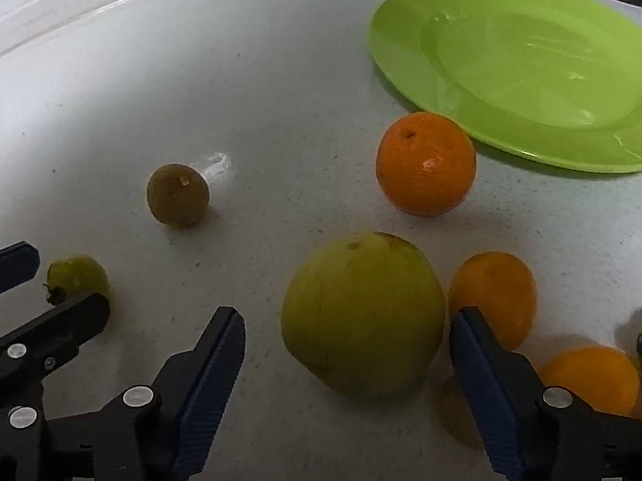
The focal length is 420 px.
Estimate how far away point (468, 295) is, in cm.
12.9
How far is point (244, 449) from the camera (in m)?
0.123
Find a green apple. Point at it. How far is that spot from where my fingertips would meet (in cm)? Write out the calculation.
Where the fingertips would meet: at (351, 314), depth ≈ 12.9 cm
Green apple: at (361, 314), depth ≈ 10.5 cm
Forward = object depth - fingertip depth = 10.5 - 12.9 = -2.4 cm
Right of the fingertips ≈ 0.2 cm
Down from the fingertips ≈ -0.7 cm
Distance = √(forward² + right² + down²) = √((-2.4)² + 0.2² + (-0.7)²) = 2.5 cm
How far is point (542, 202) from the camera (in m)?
0.180
